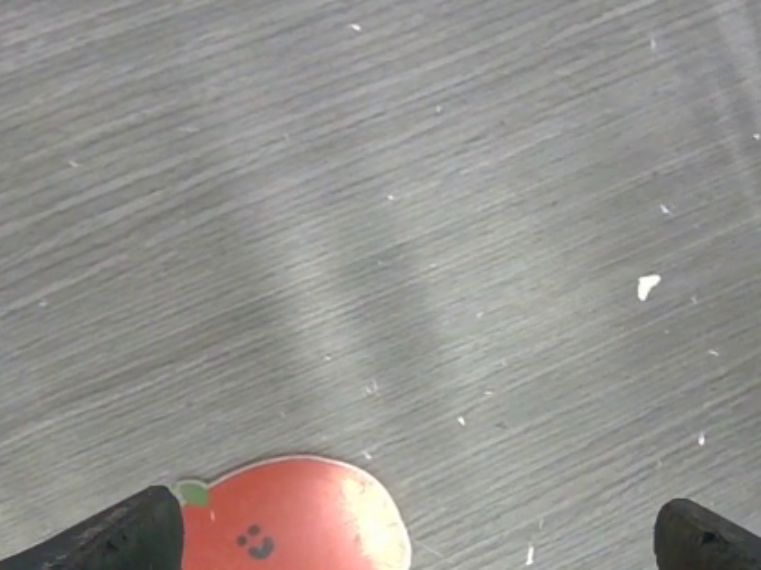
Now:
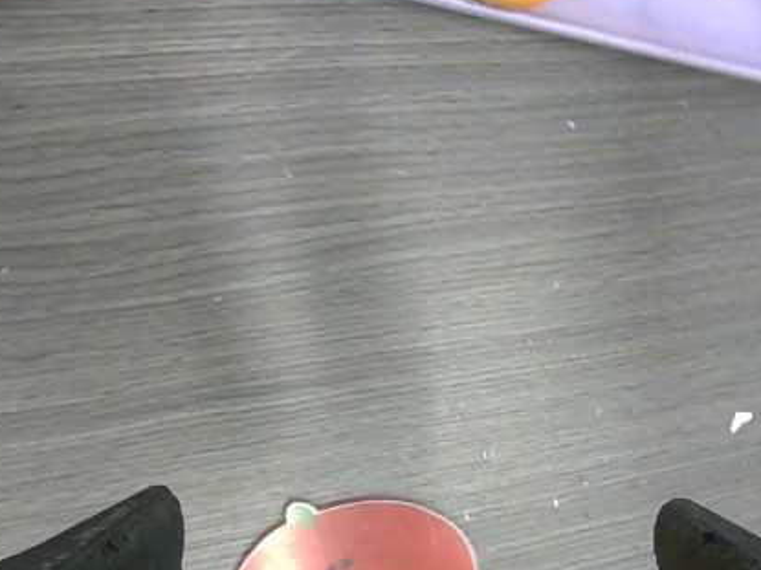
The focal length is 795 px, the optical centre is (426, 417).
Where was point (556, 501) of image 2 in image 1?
[461, 418]
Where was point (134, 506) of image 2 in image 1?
on the gripper
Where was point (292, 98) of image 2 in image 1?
[53, 86]
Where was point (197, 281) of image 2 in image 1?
[17, 291]
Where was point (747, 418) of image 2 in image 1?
[654, 281]
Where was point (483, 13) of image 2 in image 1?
out of view
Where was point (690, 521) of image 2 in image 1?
on the gripper
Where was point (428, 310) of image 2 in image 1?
[260, 259]
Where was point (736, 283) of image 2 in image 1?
[596, 141]
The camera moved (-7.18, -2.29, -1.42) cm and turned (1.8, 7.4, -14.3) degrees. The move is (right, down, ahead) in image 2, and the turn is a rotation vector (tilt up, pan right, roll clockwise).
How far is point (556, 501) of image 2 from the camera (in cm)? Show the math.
Match in image 1: (461, 418)
Lens distortion: small
With the camera's turn undone = (461, 418) rotated by (-1.8, -7.4, 14.3) degrees = (355, 439)
Parallax in x = 355 - 556 = -201 px
Pixels from centre = 355 - 426 = -71 px
Depth = (focal length * move right - pixels from centre * move ahead) / parallax = (795 * (-7.18) - (-71) * (-1.42)) / (-201) = (-5708.1 - 100.82) / (-201) = -5808.92 / (-201) = 28.9 cm
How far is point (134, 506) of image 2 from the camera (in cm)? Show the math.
Match in image 1: it moves with the camera, so can't triangulate
Estimated depth: about 13.2 cm
